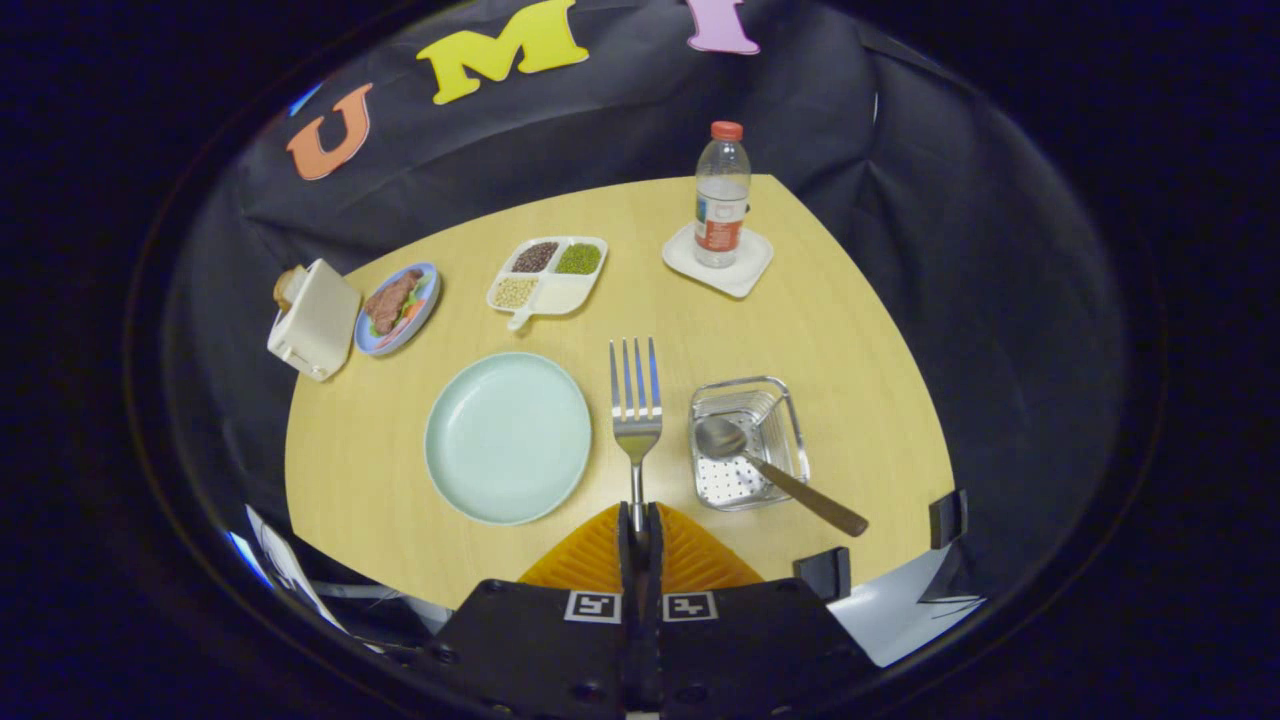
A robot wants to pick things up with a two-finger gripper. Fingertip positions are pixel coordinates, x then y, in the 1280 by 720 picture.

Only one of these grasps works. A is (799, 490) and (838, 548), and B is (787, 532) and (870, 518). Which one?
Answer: B

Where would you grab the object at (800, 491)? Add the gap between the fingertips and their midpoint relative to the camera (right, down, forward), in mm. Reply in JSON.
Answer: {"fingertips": [[788, 499], [873, 512]], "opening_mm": 62, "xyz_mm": [106, 92, 146]}

